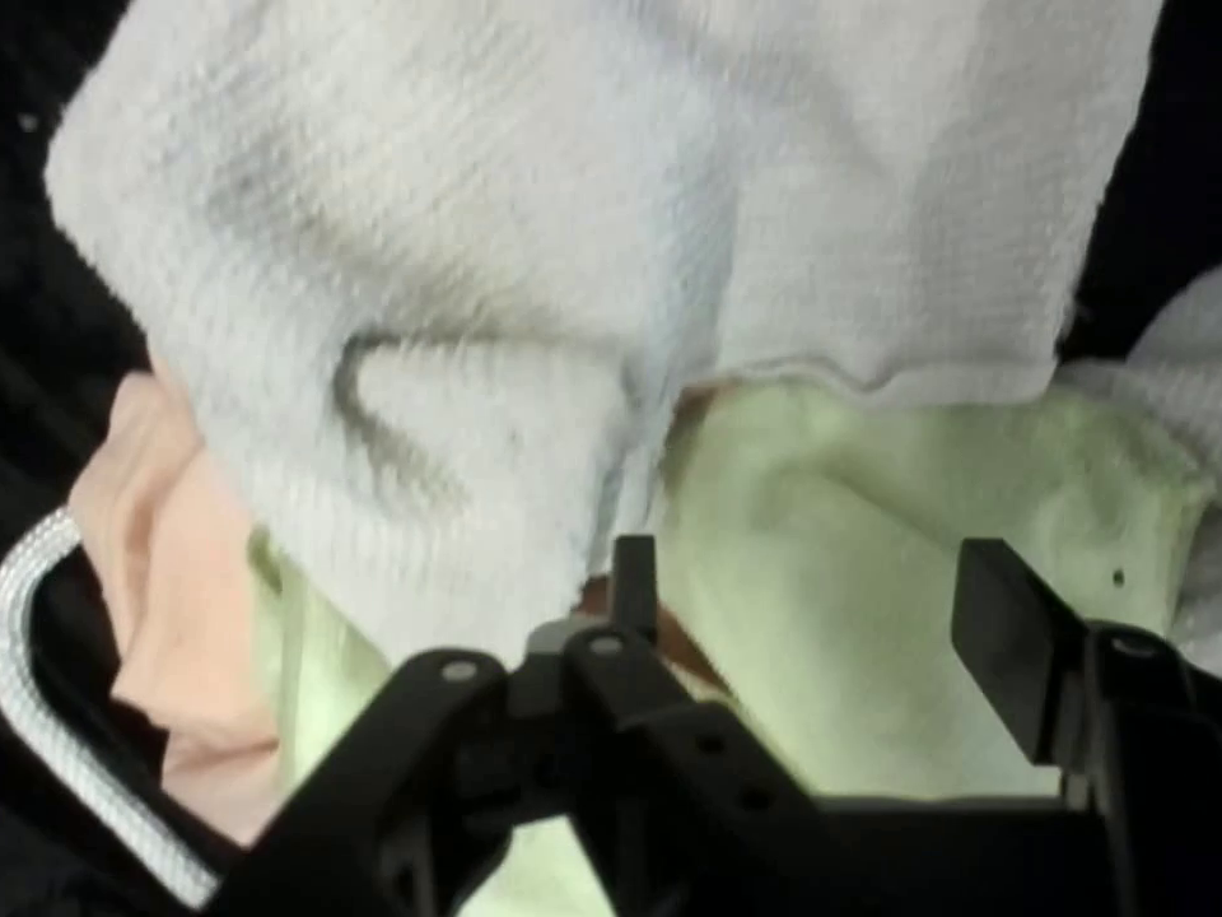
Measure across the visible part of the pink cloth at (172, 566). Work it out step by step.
Real size ~ 15.0 cm
Opposite edges: (128, 376), (236, 839)
Apparent size = sqrt((236 - 128)**2 + (839 - 376)**2) = 475 px
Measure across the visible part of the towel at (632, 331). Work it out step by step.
Real size ~ 20.3 cm
Opposite edges: (147, 331), (1060, 331)
Apparent size = 1060 - 147 = 913 px
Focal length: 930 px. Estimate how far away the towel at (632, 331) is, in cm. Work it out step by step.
Depth = focal length * real size / apparent size = 930 * 20.3 / 913 = 20.7 cm
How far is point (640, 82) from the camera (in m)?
0.18
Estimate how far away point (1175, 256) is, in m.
0.24
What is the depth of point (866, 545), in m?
0.23
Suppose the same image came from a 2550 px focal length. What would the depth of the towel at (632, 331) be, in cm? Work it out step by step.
Depth = focal length * real size / apparent size = 2550 * 20.3 / 913 = 56.7 cm
